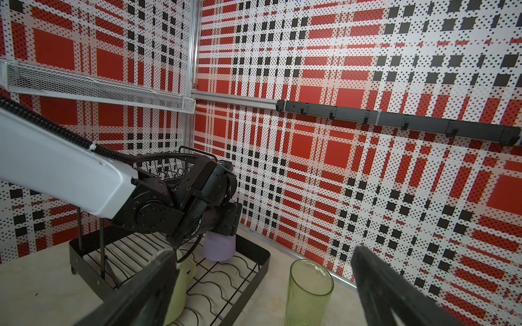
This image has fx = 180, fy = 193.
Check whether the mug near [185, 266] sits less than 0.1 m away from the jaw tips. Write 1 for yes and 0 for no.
0
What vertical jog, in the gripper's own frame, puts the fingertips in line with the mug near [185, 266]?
down: 0.256 m
